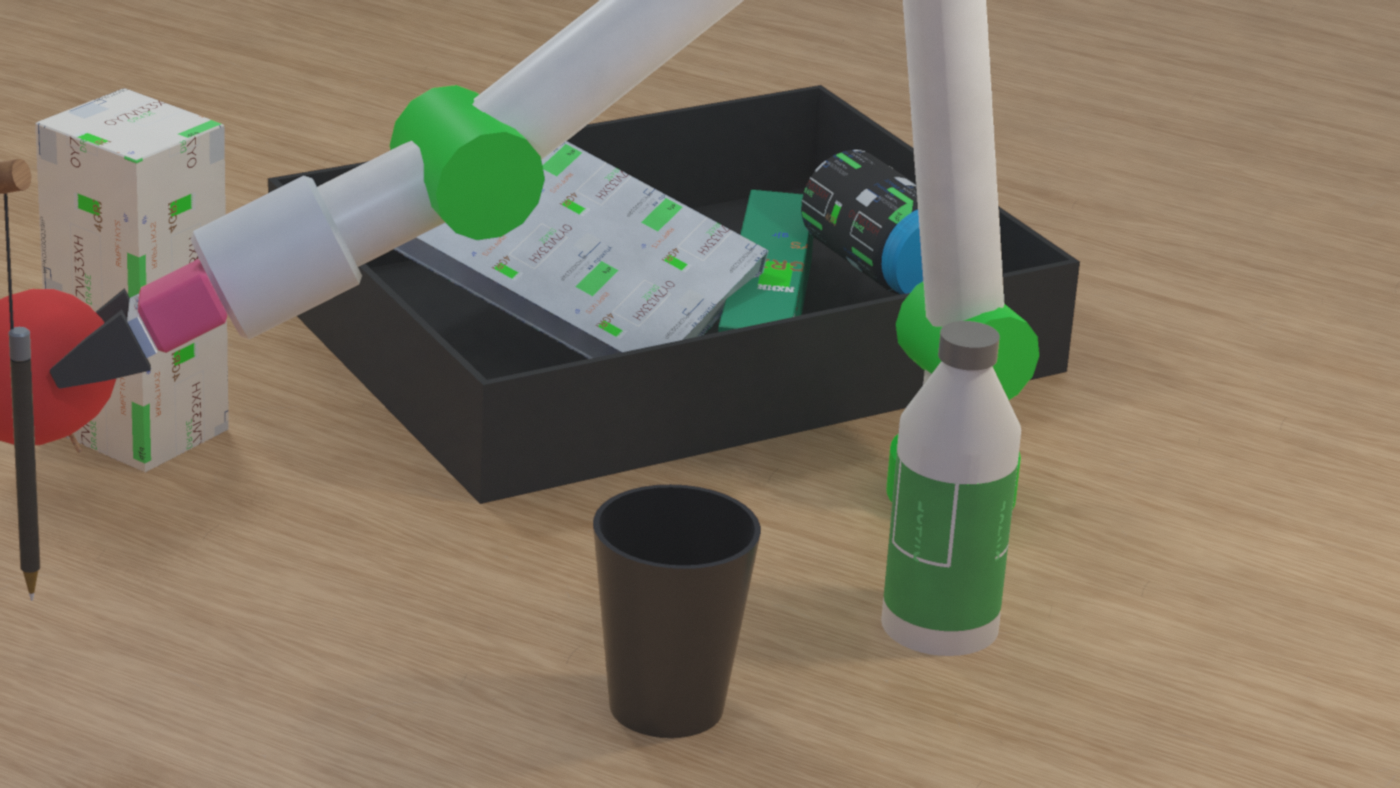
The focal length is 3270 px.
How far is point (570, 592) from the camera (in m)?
1.744
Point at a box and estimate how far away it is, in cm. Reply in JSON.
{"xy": [131, 235], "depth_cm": 176.8}
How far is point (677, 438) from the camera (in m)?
1.873
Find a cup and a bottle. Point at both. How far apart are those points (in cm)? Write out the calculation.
Cup: pixel (672, 606), depth ~ 157.8 cm
Bottle: pixel (952, 501), depth ~ 166.5 cm
Offset in the image plane ~ 15.0 cm
Depth offset = 166.5 - 157.8 = 8.7 cm
Distance = sqrt(offset in the image plane**2 + depth offset**2) = sqrt(15.0**2 + 8.7**2) = 17.3 cm
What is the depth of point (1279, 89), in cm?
243.7
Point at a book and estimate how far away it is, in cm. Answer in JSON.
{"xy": [600, 261], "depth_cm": 194.4}
